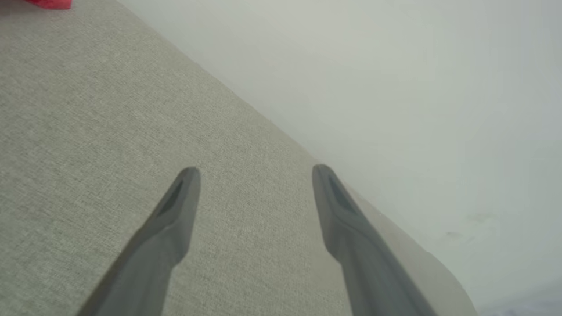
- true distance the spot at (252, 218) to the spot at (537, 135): 73 centimeters.
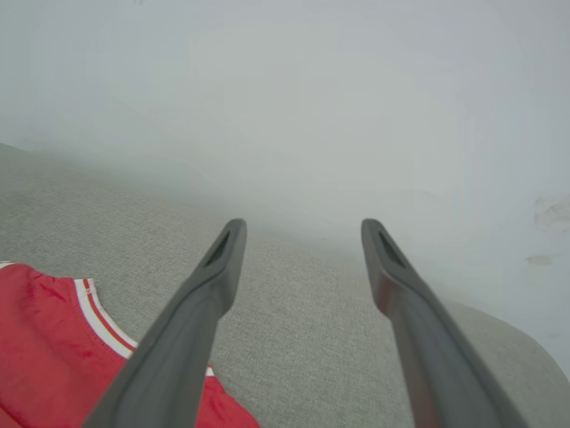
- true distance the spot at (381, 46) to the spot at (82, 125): 62 centimeters.
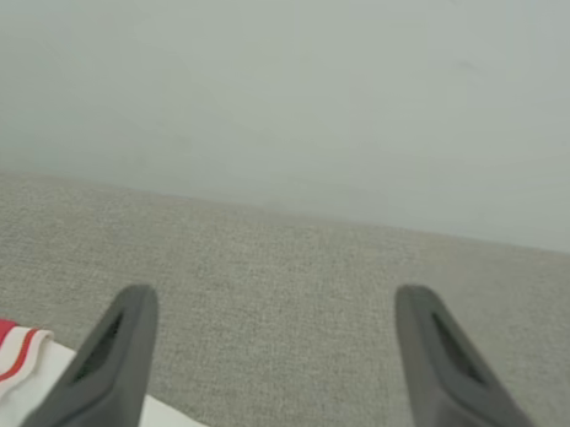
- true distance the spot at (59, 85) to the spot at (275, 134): 20 centimeters.
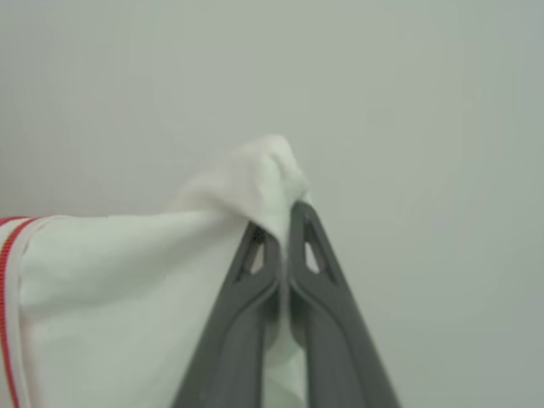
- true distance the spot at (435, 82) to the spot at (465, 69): 2 centimeters.
